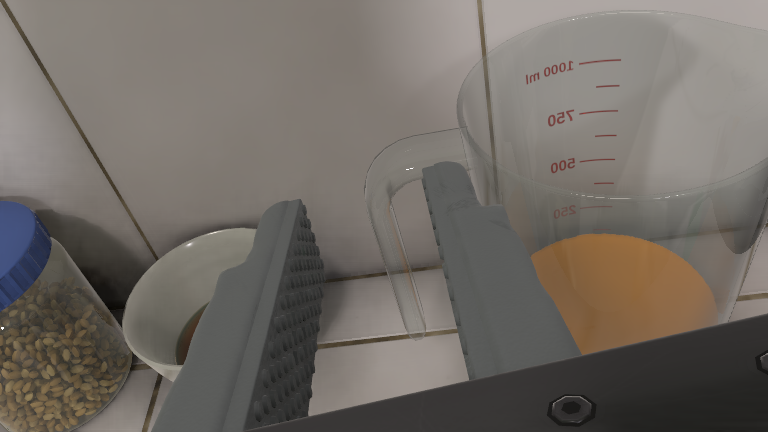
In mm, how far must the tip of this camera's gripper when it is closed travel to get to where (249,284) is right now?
55

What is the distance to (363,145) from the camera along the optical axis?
33.9 cm

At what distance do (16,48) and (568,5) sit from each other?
0.24m

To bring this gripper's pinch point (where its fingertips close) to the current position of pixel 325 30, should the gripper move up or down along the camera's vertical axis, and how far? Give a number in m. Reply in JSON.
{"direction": "up", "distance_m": 0.083}

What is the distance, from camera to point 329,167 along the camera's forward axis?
34.9 cm

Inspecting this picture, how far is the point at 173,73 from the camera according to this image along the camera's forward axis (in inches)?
12.25

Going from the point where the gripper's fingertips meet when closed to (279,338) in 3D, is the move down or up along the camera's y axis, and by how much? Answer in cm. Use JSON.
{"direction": "down", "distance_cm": 2.1}

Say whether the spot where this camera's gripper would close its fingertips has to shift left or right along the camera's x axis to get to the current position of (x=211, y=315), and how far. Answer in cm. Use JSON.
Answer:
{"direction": "left", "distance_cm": 3.0}

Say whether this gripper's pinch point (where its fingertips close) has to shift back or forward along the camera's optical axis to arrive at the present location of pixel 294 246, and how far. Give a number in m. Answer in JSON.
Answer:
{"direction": "back", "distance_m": 0.029}

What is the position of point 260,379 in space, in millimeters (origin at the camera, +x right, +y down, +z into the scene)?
(-20, 26, 109)

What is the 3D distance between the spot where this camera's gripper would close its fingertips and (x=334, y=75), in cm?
14.4

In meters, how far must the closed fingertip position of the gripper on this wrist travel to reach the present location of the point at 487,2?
0.15

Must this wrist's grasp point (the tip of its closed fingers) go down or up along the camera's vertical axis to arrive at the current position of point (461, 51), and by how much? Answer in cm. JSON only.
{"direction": "up", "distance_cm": 7.6}

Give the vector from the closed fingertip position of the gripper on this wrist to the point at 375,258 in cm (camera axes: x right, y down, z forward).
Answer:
(-0.2, 2.3, 20.9)

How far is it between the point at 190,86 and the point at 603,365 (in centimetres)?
28.0

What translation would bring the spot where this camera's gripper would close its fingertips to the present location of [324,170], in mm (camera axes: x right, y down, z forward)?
(-28, -25, 164)

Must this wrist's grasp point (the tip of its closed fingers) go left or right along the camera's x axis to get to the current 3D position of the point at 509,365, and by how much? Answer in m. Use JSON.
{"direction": "right", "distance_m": 0.021}

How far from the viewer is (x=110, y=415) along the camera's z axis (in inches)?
14.24

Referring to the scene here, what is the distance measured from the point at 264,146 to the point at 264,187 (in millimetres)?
27

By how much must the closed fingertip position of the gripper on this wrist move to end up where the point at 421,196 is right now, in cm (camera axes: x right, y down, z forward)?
(2.4, -1.2, 17.7)
